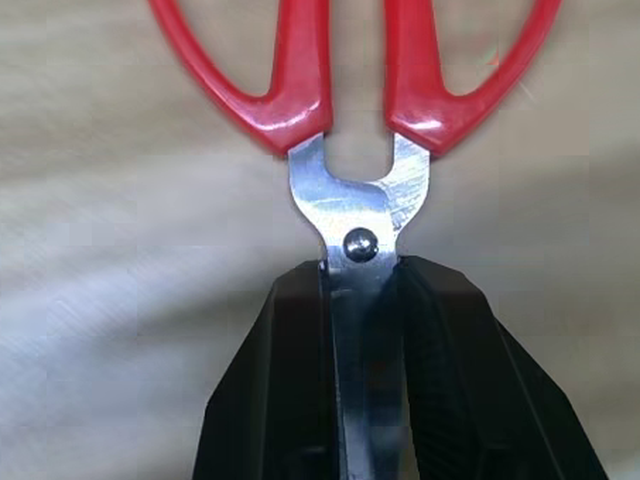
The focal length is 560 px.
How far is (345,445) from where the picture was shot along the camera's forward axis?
0.316 ft

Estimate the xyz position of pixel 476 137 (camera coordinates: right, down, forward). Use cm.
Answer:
(3.1, -2.0, 11.0)

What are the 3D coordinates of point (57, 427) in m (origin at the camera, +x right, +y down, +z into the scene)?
(-0.048, 0.034, 0.102)

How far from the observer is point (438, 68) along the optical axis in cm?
10.5

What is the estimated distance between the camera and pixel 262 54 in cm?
10.9

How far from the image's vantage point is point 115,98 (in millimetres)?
108

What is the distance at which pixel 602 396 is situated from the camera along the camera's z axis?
107 millimetres

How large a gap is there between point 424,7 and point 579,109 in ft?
0.127

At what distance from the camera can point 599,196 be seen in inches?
4.41

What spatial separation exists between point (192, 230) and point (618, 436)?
9.0cm

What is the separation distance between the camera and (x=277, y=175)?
0.352 ft

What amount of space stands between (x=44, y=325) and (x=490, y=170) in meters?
0.090

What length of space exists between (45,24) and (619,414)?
13.5 centimetres

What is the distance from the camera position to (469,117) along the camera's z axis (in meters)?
0.104

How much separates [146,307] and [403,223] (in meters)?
0.050

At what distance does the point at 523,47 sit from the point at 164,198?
75mm

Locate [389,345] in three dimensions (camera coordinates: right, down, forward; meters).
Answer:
(0.012, 0.019, 0.099)

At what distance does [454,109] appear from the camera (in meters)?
0.103
